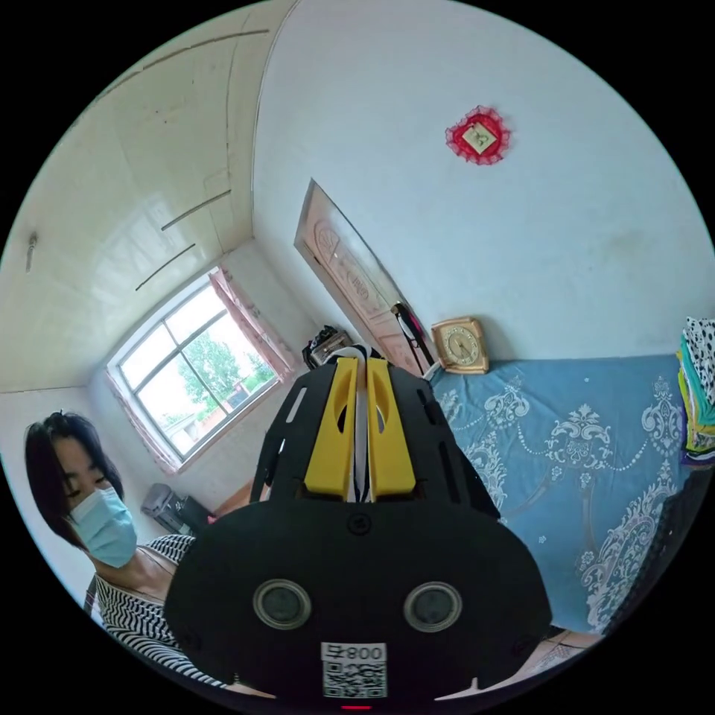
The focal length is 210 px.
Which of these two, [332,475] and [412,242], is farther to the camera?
[412,242]

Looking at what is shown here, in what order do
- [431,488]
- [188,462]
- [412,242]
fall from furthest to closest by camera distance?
[188,462], [412,242], [431,488]

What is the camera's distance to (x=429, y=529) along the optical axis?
0.043 m

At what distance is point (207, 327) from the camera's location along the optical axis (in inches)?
135.93

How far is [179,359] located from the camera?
3.146 metres

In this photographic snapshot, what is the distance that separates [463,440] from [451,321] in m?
0.916

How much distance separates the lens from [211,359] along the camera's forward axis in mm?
3436

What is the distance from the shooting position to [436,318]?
1.694m

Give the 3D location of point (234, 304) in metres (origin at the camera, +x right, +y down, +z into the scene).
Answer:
(-2.535, -1.212, 3.675)

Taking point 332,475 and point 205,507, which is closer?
point 332,475

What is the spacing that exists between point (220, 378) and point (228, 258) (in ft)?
8.278

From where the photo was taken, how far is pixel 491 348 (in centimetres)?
142.8

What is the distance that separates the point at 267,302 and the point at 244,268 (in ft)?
3.101

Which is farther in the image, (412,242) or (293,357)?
(293,357)

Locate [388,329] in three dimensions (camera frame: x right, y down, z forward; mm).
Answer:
(344, -424, 2507)

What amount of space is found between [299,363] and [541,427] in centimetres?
378.4

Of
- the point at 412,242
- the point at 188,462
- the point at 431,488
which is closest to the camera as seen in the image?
the point at 431,488

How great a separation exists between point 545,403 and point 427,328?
1.228 metres

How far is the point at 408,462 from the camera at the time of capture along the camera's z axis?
0.066 meters

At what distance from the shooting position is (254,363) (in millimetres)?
3770

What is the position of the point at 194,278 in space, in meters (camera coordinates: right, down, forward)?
(-3.402, -1.742, 3.246)

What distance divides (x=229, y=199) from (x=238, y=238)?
1223 mm

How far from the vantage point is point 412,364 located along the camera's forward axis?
2519 mm
